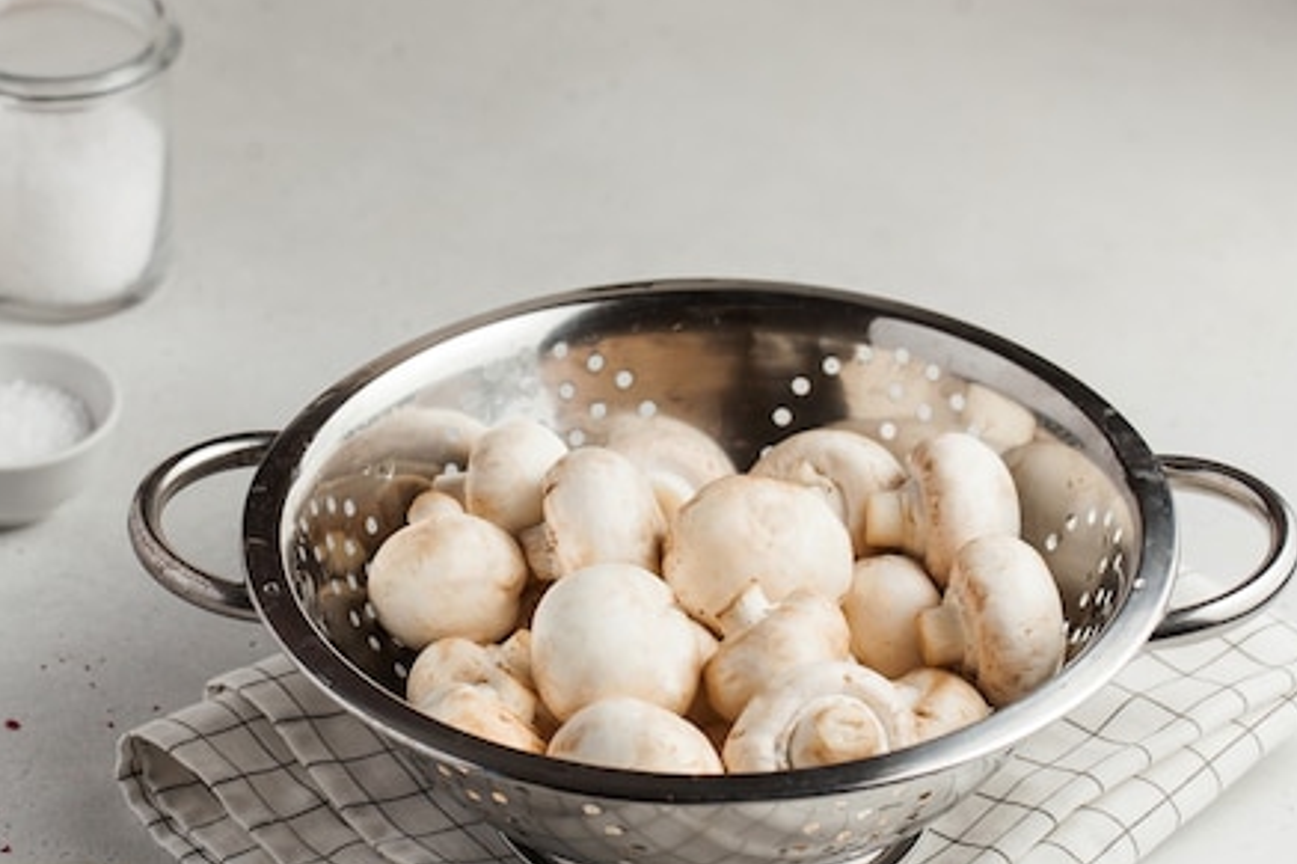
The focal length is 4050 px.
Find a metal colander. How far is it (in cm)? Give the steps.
Pixel: (746, 414)
Opposite edges: (140, 547), (1289, 565)
Apparent size = √((1289 - 140)² + (565 - 547)²) = 1149 px
Physical size ≈ 28.9 cm
Depth = focal length × physical size / apparent size = 4050 × 28.9 / 1149 = 101.9 cm
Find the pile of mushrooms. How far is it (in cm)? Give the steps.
Pixel: (716, 595)
Opposite edges: (372, 595), (1061, 601)
Apparent size = √((1061 - 372)² + (601 - 595)²) = 689 px
Physical size ≈ 16.7 cm
Depth = focal length × physical size / apparent size = 4050 × 16.7 / 689 = 98.2 cm
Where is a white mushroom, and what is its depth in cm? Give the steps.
Pixel: (633, 740)
Opposite edges: (559, 728), (716, 752)
Apparent size = √((716 - 559)² + (752 - 728)²) = 159 px
Physical size ≈ 3.7 cm
Depth = focal length × physical size / apparent size = 4050 × 3.7 / 159 = 94.2 cm
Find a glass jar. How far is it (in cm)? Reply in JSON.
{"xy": [51, 141], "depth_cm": 122.3}
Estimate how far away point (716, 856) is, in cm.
93.0
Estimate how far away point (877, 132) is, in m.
1.362
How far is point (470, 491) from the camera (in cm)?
102.3
